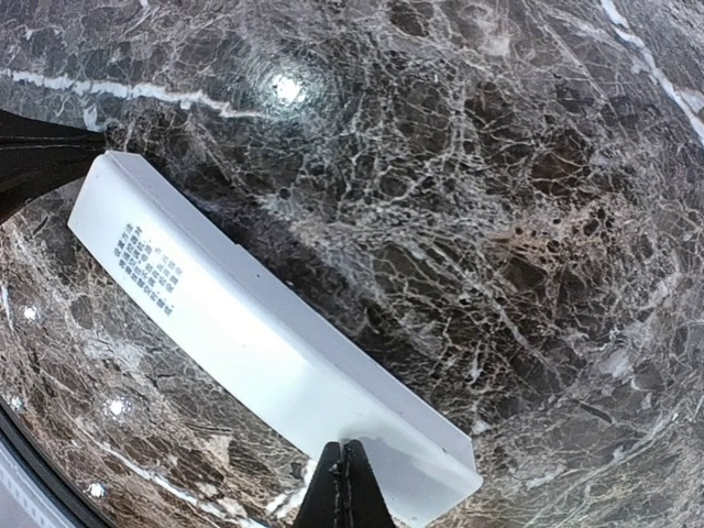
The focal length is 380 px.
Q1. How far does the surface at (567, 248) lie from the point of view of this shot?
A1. 9.9 centimeters

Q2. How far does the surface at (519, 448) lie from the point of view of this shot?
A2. 11.1 centimeters

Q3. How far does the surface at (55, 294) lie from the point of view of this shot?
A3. 14.3 centimeters

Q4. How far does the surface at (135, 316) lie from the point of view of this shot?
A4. 13.3 centimeters

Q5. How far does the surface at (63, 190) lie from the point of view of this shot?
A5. 13.4 centimeters

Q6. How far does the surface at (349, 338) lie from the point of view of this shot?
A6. 11.7 centimeters

